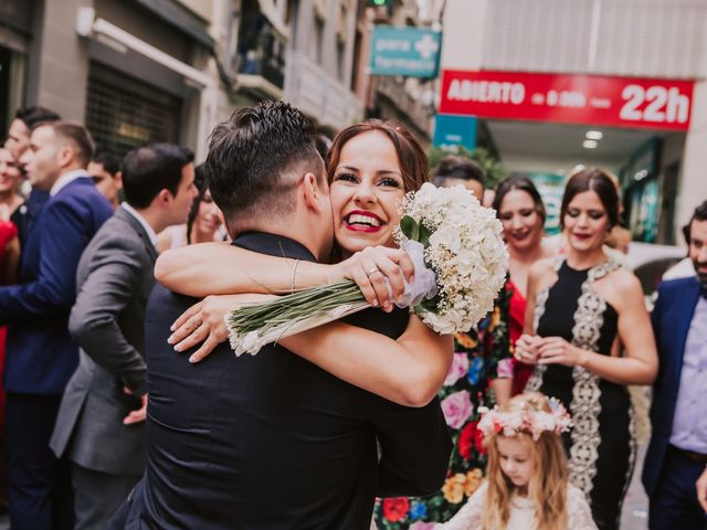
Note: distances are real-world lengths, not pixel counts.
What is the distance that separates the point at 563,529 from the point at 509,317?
1.09m

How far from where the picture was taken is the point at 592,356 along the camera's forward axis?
3.88 metres

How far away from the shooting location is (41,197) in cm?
499

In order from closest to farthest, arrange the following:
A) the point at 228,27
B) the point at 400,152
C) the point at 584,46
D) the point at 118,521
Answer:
the point at 118,521
the point at 400,152
the point at 584,46
the point at 228,27

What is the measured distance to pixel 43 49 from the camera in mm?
10680

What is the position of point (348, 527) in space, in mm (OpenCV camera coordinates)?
(-11, 573, 1783)

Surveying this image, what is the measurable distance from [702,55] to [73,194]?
10866 mm

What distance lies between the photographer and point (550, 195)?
1658 cm

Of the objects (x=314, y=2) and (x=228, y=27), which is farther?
(x=314, y=2)

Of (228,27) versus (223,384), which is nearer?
(223,384)

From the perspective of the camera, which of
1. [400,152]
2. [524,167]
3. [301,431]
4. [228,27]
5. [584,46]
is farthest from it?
[524,167]

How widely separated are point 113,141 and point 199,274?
40.0ft

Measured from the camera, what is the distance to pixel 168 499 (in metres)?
1.82

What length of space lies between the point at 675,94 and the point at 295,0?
44.1 ft

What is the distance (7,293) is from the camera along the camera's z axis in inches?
164

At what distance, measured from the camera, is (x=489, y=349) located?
149 inches

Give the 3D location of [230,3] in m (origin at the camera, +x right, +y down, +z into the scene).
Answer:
(-2.63, -5.59, 17.45)

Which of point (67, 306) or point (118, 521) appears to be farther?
point (67, 306)

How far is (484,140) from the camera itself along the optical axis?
54.7ft

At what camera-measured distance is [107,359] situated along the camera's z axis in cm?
346

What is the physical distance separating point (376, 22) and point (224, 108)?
12759mm

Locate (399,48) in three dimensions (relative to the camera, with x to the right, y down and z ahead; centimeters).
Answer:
(84, -400, 1502)

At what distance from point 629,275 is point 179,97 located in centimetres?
1334
